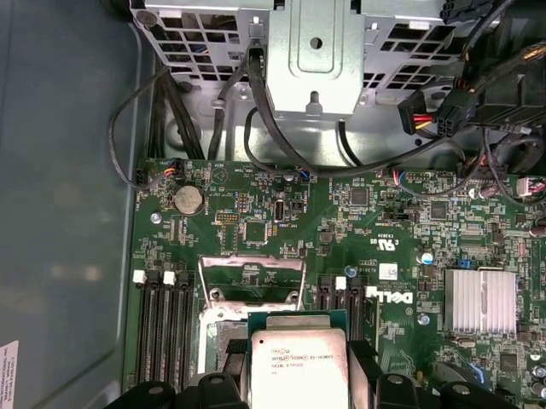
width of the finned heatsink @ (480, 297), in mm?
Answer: 47 mm
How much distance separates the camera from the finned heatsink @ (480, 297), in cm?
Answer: 22.9 cm
